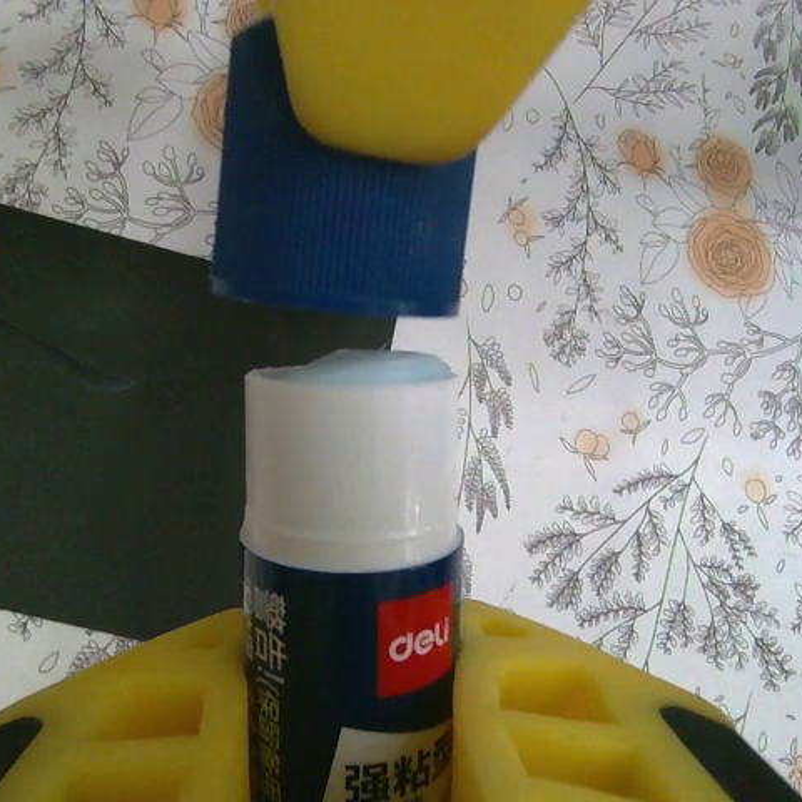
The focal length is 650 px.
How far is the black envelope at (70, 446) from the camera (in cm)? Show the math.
Physical size: about 12.3 cm
Endpoints: (25, 612), (127, 242)
Size in pixels = sqrt((127 - 25)^2 + (612 - 242)^2) = 384 px
Distance = focal length * physical size / size in pixels = 650 * 12.3 / 384 = 20.8 cm
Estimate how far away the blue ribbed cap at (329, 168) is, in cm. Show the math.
Physical size: about 2.3 cm
Endpoints: (223, 159), (471, 180)
Size in pixels = sqrt((471 - 223)^2 + (180 - 159)^2) = 249 px
Distance = focal length * physical size / size in pixels = 650 * 2.3 / 249 = 6.0 cm
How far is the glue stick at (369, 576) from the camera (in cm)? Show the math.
Physical size: about 2.2 cm
Endpoints: (244, 576), (458, 576)
Size in pixels = 458 - 244 = 214 px
Distance = focal length * physical size / size in pixels = 650 * 2.2 / 214 = 6.7 cm
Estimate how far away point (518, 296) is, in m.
0.244
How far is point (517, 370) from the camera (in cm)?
23.7
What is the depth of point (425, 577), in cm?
6.5
